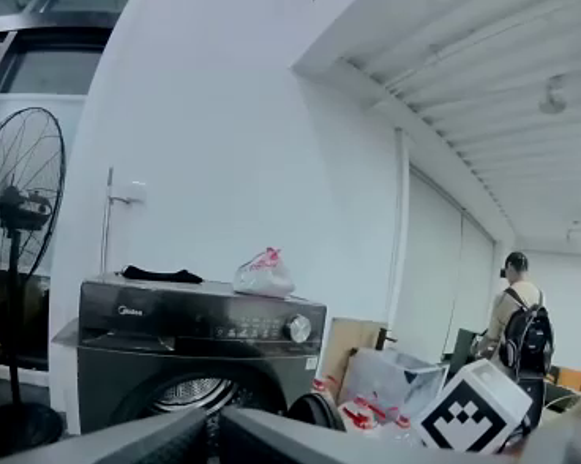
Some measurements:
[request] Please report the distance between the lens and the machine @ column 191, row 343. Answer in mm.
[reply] 413
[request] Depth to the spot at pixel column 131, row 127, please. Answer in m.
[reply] 1.053
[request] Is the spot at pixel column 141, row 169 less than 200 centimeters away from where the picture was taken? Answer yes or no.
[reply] Yes.
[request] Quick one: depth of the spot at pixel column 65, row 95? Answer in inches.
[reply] 44.4
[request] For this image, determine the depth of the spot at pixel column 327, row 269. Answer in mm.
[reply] 1635
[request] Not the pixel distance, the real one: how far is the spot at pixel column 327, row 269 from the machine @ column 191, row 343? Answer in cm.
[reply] 130.0
